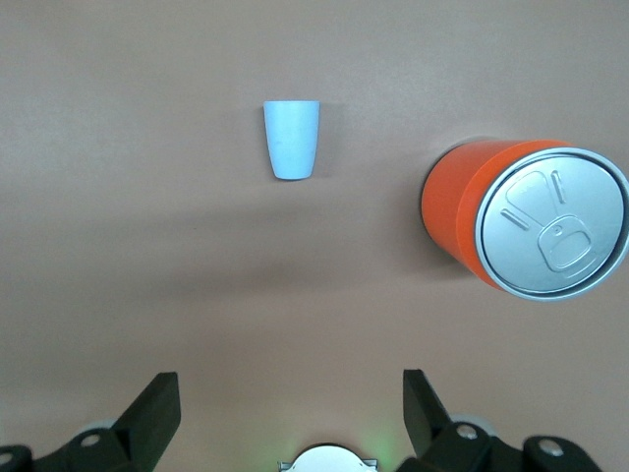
Required end-effector translation to the can? (in centimetres) Answer in a sentence.
To touch the can, the robot must shift its gripper 23.5 cm right, 5.7 cm up and 23.7 cm forward.
Required end-effector translation to the cup at [291, 120]? (in centimetres) Answer in a sentence.
To touch the cup at [291, 120], the robot must shift its gripper 2.0 cm left, 17.4 cm up and 36.2 cm forward.
